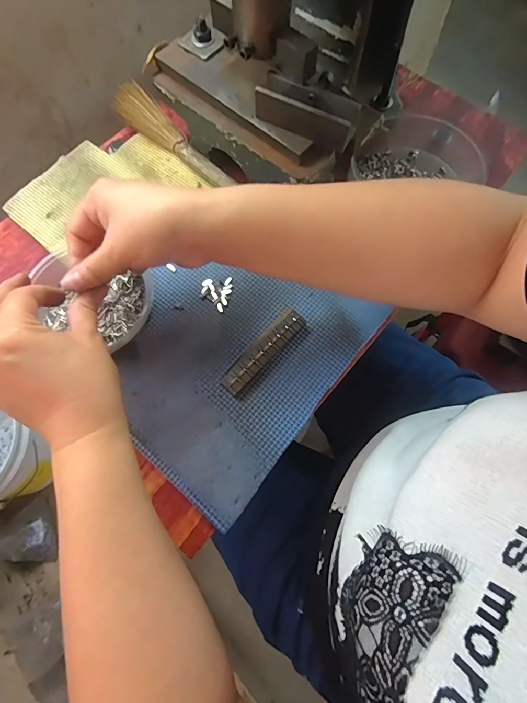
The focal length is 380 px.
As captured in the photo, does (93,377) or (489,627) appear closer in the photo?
(489,627)

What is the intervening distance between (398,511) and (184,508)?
0.182 metres

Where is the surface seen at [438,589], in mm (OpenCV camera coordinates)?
(88, 120, 189)

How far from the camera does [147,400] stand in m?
0.350

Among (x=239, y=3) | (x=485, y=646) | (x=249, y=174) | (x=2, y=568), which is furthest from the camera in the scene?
(x=2, y=568)

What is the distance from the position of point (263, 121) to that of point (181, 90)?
105mm

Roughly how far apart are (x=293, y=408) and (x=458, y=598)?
0.189 metres

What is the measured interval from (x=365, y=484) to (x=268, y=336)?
6.37 inches

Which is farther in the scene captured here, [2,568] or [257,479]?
[2,568]

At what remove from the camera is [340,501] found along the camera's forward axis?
0.385 m

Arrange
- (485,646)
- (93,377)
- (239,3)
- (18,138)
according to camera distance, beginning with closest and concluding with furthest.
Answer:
(485,646), (93,377), (239,3), (18,138)

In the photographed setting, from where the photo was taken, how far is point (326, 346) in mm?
366

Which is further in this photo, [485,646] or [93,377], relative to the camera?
[93,377]

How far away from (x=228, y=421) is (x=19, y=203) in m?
0.345

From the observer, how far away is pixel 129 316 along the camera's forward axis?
13.51 inches

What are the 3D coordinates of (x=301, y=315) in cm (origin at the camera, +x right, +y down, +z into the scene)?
(3.8, -3.6, 37.5)

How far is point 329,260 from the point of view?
0.268 metres

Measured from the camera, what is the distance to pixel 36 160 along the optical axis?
0.584 meters

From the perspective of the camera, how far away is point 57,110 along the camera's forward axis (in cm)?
54.3

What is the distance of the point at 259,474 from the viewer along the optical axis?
326 mm

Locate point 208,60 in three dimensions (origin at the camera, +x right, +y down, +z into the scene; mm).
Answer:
(-55, -293, 379)

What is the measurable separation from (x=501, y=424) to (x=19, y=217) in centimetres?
49.4

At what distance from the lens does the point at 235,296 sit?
38.0 centimetres
